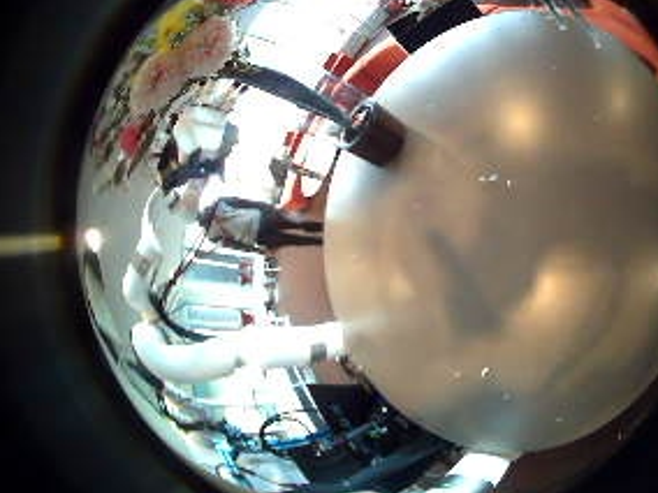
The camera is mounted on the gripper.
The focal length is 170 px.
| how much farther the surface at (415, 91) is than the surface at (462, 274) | 3.3 inches. |
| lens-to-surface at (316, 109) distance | 9.0 inches. |
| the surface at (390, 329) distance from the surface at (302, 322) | 119.7 inches. |
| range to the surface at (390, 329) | 11.3 inches. |
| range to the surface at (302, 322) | 119.3 inches. |
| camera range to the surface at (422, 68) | 9.4 inches. |
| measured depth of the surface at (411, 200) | 10.3 inches. |
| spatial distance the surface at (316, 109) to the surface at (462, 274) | 12.7 inches. |
